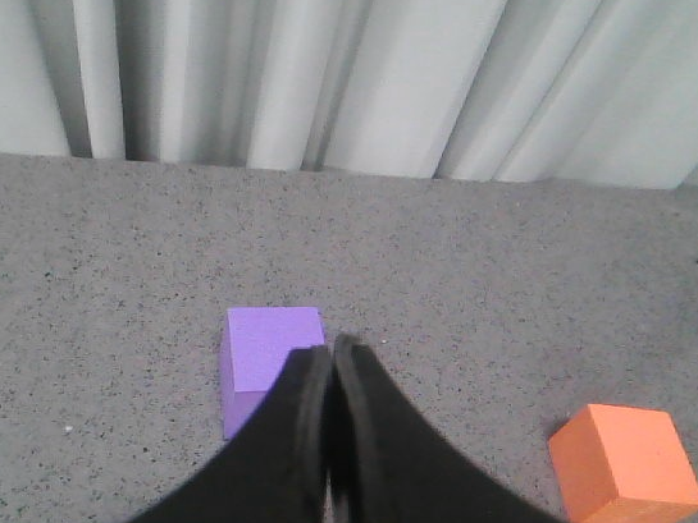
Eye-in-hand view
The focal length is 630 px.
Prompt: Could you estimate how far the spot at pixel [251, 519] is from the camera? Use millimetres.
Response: ~65 millimetres

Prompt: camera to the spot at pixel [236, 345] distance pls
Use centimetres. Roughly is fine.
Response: ~39 centimetres

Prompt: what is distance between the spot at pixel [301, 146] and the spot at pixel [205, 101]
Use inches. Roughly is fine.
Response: ~4 inches

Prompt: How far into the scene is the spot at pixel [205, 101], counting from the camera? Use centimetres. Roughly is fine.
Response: ~57 centimetres

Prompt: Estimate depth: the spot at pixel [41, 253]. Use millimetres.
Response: ~469 millimetres

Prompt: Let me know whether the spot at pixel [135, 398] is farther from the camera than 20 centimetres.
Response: Yes

